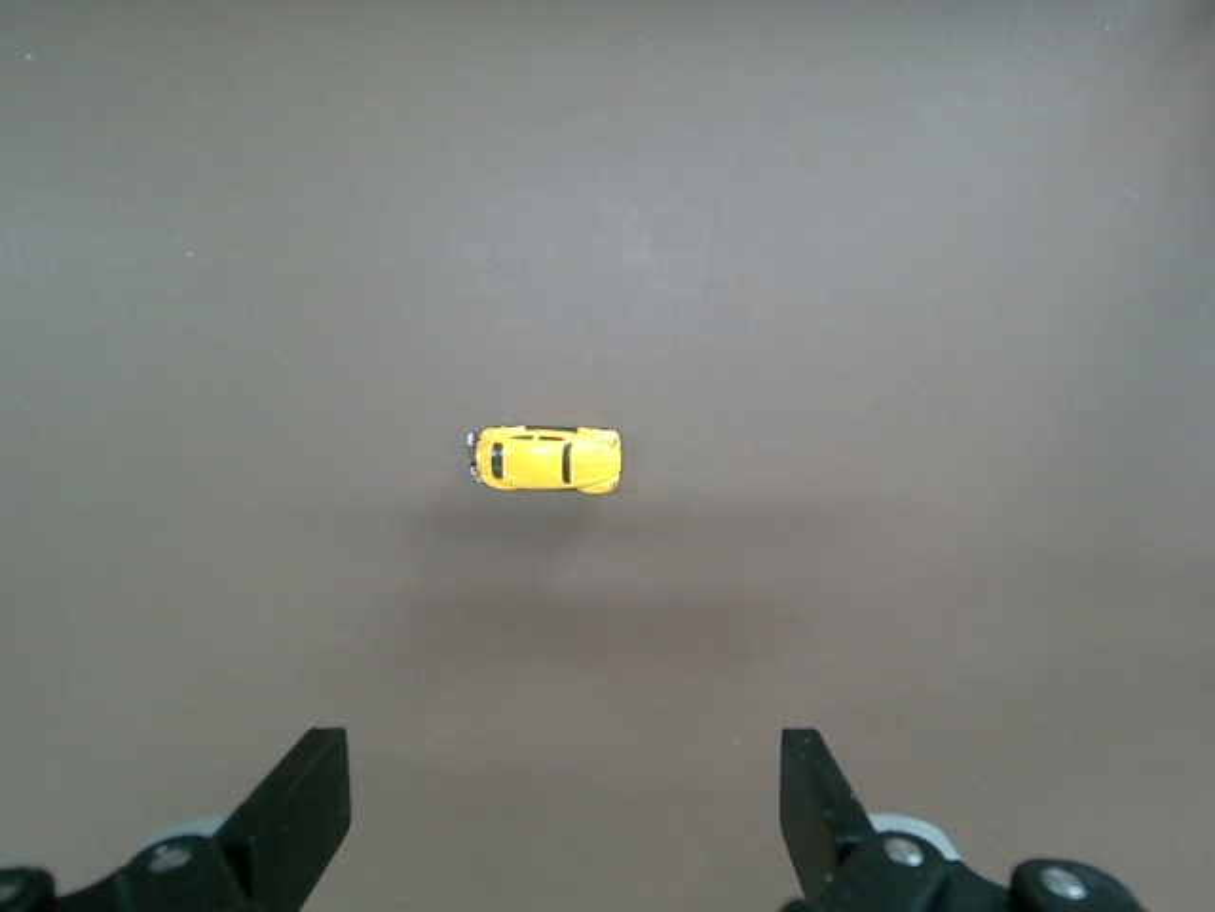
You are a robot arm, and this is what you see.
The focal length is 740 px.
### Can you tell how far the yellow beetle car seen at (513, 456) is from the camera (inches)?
Relative to the camera, the yellow beetle car seen at (513, 456) sits at a depth of 20.6 in.

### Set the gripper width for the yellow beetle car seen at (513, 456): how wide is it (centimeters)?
The real width of the yellow beetle car seen at (513, 456) is roughly 4.6 cm.

